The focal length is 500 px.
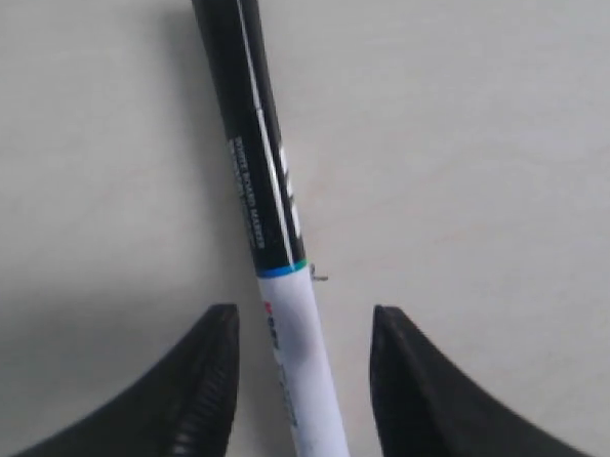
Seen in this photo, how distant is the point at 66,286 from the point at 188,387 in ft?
0.298

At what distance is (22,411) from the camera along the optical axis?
164 mm

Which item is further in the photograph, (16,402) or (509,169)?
(16,402)

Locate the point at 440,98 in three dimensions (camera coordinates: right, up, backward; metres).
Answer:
(0.037, 0.036, -0.139)

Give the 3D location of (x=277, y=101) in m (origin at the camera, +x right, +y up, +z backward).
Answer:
(-0.008, 0.035, -0.140)

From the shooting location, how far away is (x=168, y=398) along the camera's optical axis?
7.8 cm

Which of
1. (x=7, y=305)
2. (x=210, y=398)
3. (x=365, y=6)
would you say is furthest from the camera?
(x=7, y=305)

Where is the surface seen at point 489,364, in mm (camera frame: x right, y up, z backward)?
(56, -41, -156)

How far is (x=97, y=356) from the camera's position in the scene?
159mm

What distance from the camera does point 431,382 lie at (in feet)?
0.277

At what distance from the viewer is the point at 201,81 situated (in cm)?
14.0

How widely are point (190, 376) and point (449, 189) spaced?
0.092 meters

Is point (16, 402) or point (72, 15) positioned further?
point (16, 402)

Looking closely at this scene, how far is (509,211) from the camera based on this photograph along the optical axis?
14.5 cm

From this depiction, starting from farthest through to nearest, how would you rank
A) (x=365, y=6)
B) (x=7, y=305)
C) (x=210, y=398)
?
(x=7, y=305), (x=365, y=6), (x=210, y=398)

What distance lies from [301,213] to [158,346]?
0.201ft

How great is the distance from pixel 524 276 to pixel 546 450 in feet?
0.298

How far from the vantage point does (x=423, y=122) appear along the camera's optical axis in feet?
0.461

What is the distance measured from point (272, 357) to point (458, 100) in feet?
0.307

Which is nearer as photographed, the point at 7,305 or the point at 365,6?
the point at 365,6

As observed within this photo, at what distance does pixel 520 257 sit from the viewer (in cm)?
14.8

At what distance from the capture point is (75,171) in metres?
0.146

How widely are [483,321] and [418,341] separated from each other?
0.206ft
